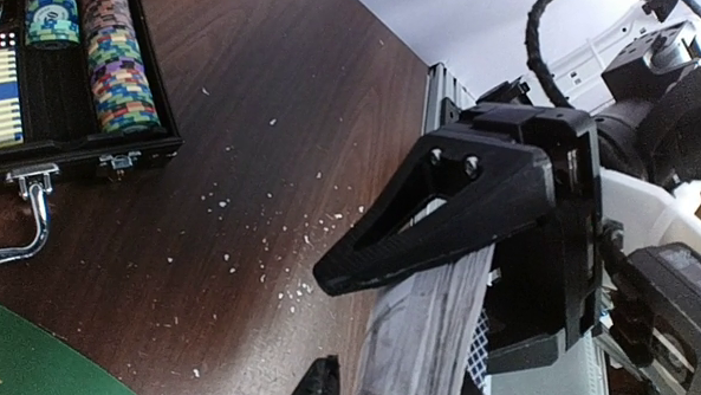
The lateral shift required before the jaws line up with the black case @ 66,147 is 17.7 centimetres left.
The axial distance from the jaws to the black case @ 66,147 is 9.5 centimetres.
